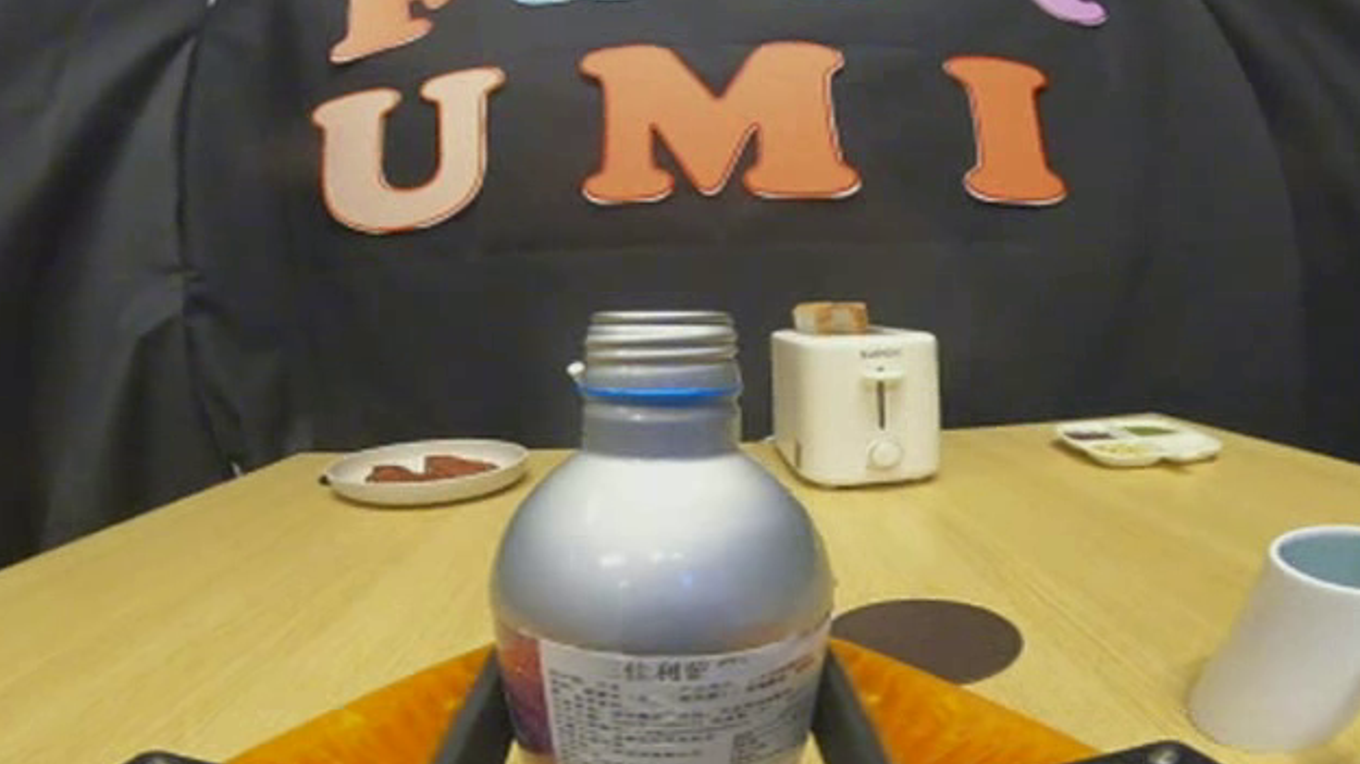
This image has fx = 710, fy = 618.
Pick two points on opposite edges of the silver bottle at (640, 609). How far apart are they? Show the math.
Physical span: about 5.9 cm
Opposite edges: (495, 609), (832, 609)
Span in pixels = 832 - 495 = 337 px
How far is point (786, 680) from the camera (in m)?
0.115
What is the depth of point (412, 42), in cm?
93.6
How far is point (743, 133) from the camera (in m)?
0.948
